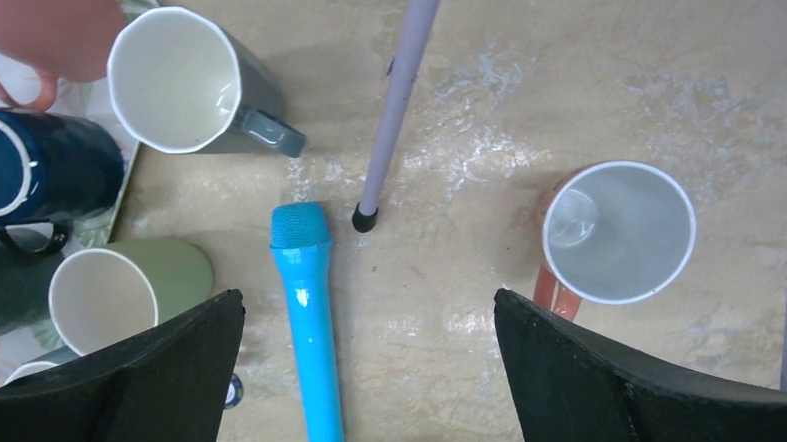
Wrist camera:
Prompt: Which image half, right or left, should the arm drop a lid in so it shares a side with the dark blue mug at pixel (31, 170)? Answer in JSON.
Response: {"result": "left"}

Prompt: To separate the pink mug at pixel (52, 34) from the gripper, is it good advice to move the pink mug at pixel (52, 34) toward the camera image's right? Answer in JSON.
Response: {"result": "no"}

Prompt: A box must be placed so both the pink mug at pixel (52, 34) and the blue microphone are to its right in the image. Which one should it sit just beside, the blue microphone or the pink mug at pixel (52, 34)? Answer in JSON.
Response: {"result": "the pink mug"}

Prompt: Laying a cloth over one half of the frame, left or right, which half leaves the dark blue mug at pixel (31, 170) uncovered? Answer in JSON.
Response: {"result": "right"}

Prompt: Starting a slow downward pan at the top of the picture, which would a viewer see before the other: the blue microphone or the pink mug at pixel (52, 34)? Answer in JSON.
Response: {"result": "the pink mug"}

